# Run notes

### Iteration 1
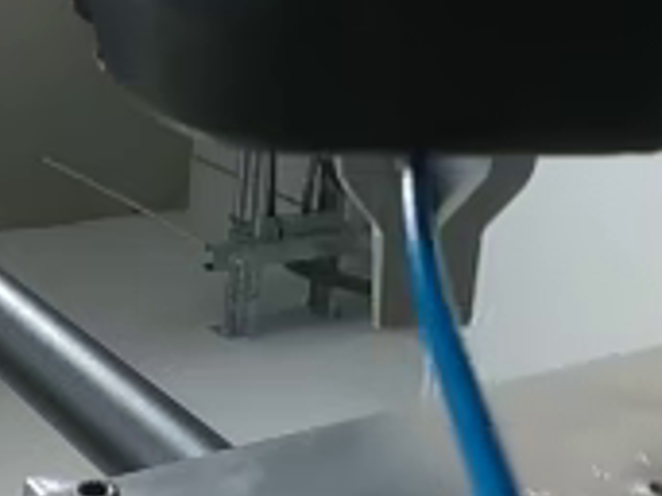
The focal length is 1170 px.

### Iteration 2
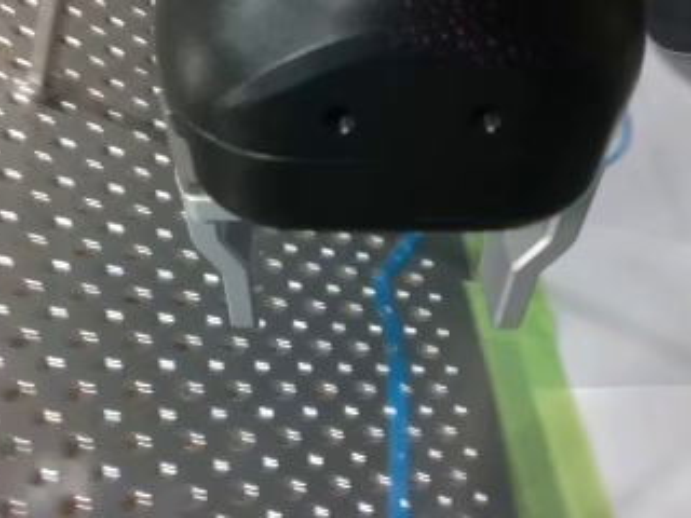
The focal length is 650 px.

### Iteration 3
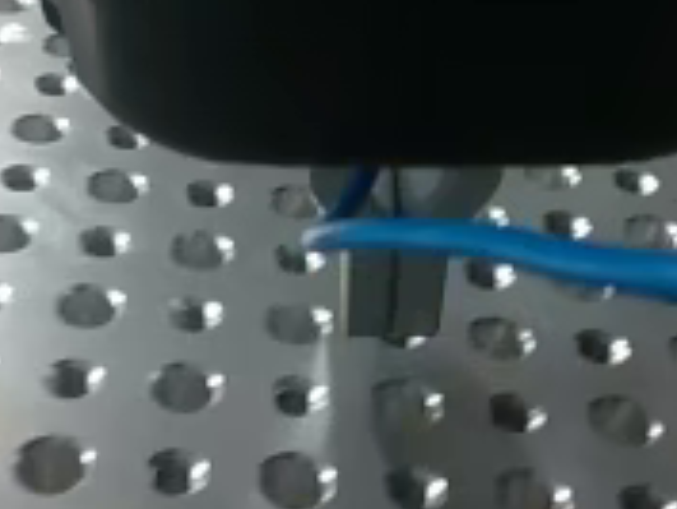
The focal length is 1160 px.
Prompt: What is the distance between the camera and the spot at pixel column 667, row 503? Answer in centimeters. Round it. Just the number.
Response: 14

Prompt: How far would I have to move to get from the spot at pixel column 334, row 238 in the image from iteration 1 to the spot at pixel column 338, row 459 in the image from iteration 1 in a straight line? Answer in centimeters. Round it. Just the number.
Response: 186

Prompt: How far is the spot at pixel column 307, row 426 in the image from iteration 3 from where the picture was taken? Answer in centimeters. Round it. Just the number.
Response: 14

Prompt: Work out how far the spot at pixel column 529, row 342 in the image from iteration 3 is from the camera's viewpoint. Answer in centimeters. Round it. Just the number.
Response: 16

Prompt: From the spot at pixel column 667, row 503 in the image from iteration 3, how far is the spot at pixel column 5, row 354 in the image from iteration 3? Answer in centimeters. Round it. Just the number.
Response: 8

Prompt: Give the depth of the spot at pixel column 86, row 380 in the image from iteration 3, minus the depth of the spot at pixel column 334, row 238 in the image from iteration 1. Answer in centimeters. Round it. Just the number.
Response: -199

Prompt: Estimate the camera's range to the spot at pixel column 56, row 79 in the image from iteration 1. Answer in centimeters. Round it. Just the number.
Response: 245

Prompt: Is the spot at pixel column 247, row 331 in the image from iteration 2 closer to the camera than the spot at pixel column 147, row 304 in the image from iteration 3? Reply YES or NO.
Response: NO

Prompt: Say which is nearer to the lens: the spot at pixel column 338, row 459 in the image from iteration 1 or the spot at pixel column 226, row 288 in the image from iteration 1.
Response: spot at pixel column 338, row 459 in the image from iteration 1

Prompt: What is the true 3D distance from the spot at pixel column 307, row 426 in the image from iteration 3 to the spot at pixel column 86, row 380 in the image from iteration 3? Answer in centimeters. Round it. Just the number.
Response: 3

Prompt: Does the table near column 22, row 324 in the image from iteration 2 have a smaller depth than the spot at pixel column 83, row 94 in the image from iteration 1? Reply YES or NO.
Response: YES

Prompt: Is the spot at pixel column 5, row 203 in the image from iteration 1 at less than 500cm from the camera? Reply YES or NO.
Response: YES

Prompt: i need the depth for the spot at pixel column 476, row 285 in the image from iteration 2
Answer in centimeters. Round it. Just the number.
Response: 36

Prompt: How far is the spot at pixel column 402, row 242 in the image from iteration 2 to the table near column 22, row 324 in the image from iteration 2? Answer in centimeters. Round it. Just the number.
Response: 19

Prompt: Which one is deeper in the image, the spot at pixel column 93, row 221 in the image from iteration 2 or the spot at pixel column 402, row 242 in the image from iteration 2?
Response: spot at pixel column 402, row 242 in the image from iteration 2

